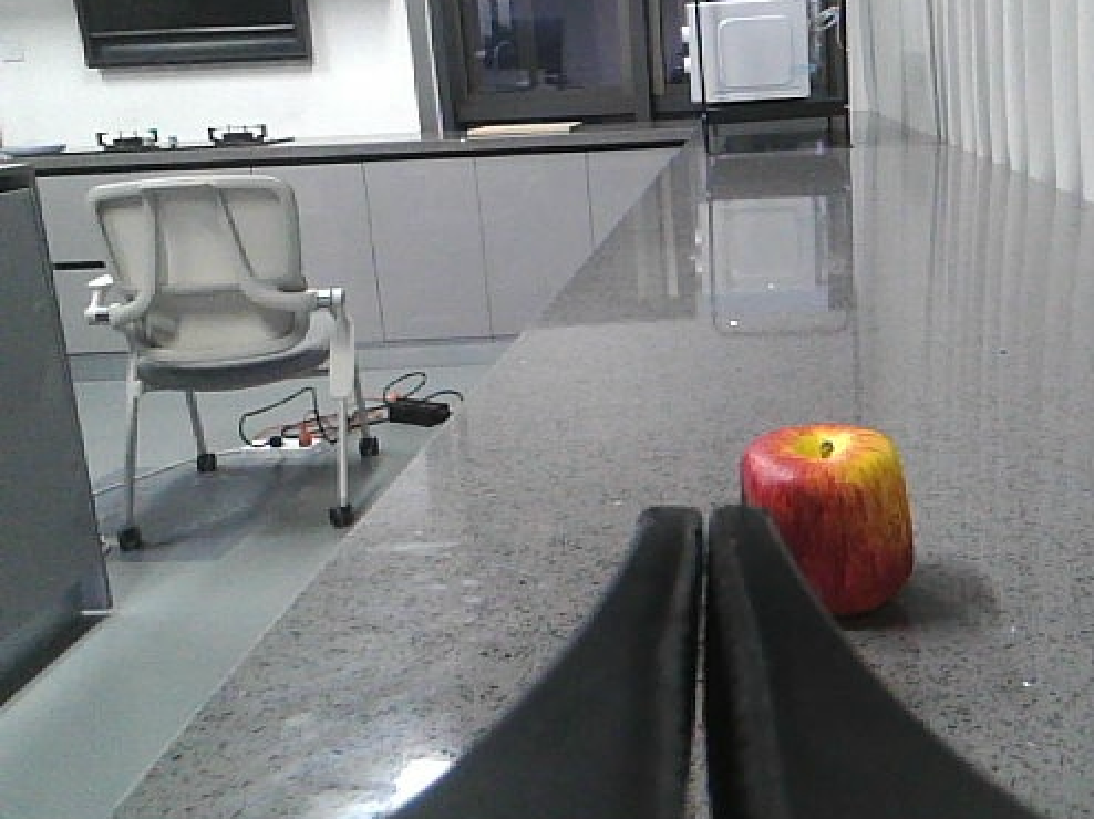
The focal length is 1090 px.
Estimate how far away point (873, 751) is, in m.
0.078
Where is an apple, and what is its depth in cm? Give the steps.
Position in the image: (831, 514)
Edge pixels: (813, 422), (846, 617)
Size in the image = √((846 - 813)² + (617 - 422)²) = 198 px
True size ≈ 7.8 cm
Depth = focal length × true size / size in the image = 1090 × 7.8 / 198 = 42.9 cm
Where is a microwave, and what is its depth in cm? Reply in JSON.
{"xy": [765, 49], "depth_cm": 272.6}
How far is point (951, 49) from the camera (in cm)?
246.5
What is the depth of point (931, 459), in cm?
58.7
